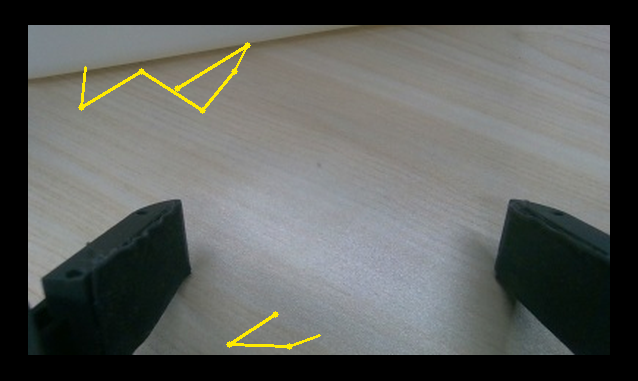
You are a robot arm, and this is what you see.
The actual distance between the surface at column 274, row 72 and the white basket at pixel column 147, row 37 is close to 6.3 cm.
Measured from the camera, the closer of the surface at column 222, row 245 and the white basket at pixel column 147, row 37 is the surface at column 222, row 245.
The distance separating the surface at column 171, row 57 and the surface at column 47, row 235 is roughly 8.8 cm.
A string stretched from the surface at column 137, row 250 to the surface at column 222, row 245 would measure 4.2 cm.
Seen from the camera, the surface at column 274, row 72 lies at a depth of 13.7 cm.
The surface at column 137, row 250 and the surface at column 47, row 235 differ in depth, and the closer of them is the surface at column 137, row 250.
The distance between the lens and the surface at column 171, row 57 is 14.2 cm.
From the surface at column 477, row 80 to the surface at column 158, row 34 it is 14.3 cm.
